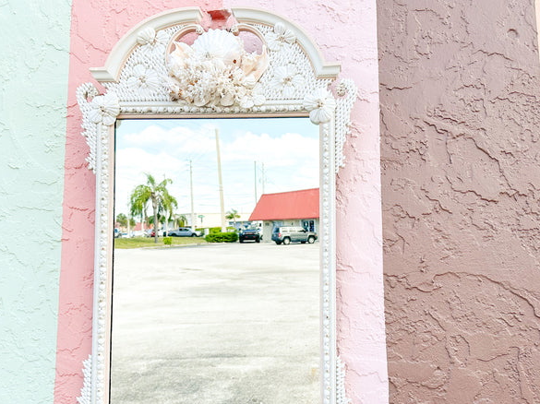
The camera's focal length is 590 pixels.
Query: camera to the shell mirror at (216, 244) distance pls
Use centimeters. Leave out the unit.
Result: 153
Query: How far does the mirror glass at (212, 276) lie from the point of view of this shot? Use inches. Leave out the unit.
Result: 59
